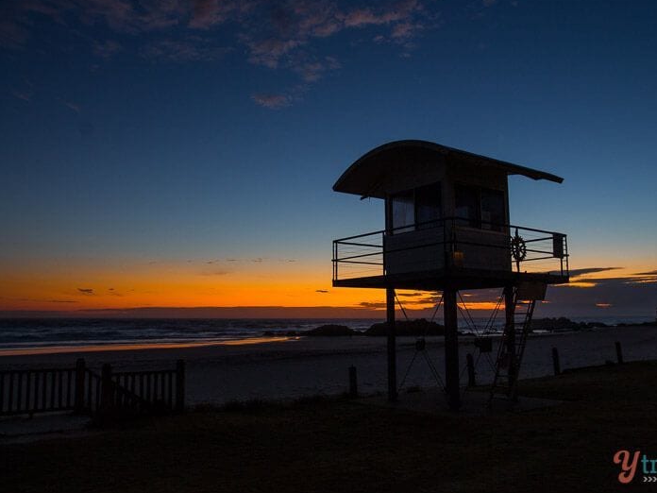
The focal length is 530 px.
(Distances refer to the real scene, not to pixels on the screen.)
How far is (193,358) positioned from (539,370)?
1024 inches

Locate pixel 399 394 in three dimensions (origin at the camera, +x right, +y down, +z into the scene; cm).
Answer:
(267, 551, 1974)

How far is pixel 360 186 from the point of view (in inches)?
758

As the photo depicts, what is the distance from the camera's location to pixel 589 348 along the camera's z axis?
5098 centimetres

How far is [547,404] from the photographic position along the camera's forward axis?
16.2 metres

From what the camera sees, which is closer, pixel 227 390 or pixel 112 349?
pixel 227 390

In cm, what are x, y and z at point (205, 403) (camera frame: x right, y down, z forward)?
(-462, 591, 2013)

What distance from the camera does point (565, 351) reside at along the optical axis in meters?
46.2

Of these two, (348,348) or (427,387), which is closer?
(427,387)

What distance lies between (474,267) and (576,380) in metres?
10.4

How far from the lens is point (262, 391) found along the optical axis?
2435 centimetres

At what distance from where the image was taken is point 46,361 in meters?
38.6

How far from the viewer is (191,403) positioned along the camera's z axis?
20511mm

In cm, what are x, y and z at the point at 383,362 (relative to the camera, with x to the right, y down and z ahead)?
(403, 840, 3844)

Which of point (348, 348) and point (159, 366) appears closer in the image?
point (159, 366)

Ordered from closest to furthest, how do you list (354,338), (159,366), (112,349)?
(159,366) < (112,349) < (354,338)

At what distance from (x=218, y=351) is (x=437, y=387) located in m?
31.8

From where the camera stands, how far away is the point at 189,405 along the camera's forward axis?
19.5 metres

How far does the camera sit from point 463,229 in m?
16.0

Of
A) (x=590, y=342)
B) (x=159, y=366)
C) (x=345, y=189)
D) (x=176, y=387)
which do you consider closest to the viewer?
(x=176, y=387)

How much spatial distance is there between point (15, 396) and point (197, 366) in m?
13.1

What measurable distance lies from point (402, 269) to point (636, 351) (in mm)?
37025

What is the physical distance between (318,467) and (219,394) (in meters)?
14.4
